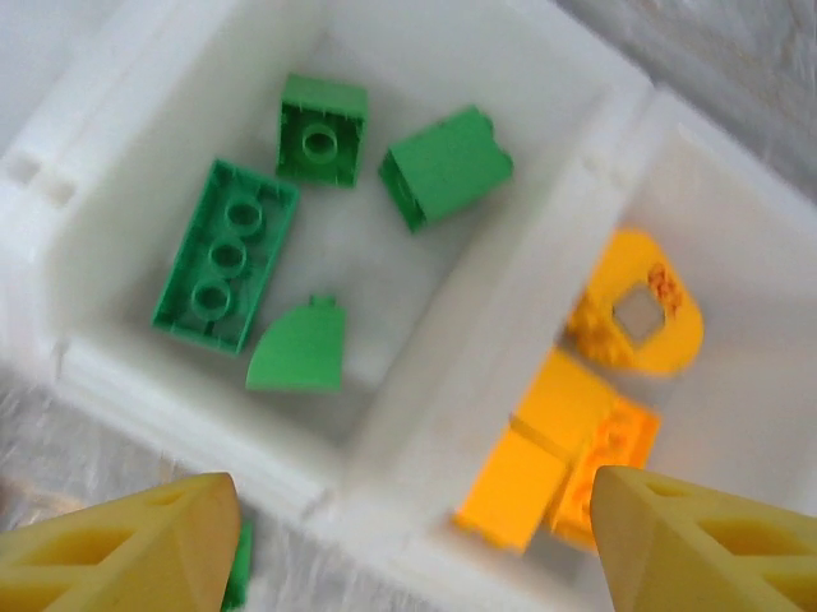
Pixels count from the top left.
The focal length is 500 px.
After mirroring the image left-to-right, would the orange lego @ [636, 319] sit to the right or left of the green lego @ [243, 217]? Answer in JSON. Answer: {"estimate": "left"}
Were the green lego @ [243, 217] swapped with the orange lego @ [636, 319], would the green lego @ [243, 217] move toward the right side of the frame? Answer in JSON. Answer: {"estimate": "yes"}
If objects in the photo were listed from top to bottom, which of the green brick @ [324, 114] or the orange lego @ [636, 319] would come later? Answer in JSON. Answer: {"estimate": "the orange lego"}
